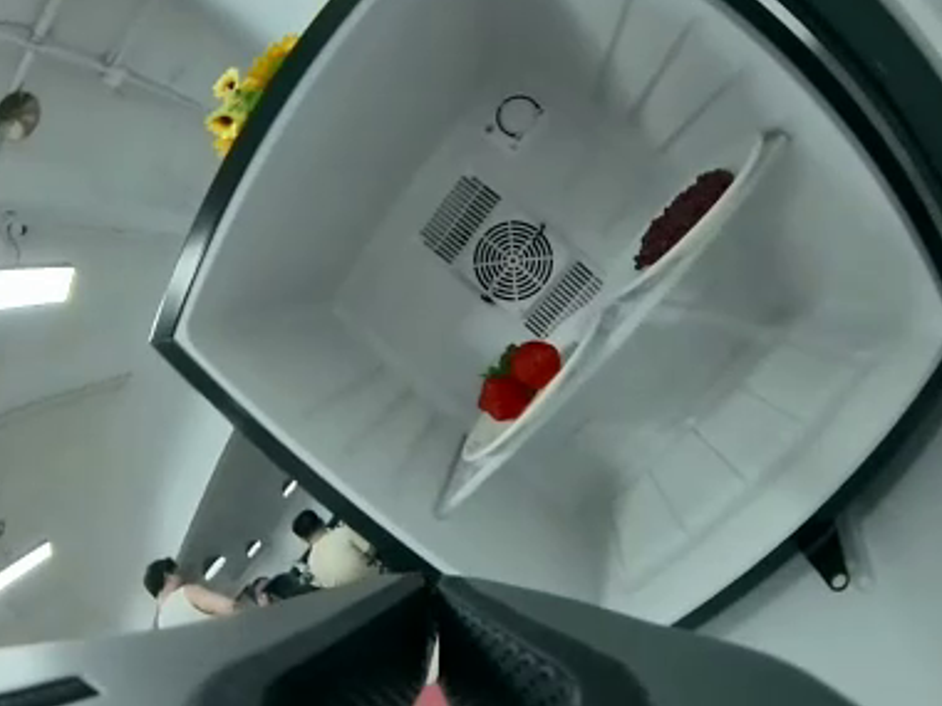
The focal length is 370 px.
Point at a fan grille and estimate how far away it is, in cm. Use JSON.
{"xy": [519, 256], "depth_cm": 36.4}
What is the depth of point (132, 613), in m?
3.805
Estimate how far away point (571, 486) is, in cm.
42.9
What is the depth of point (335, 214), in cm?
30.4
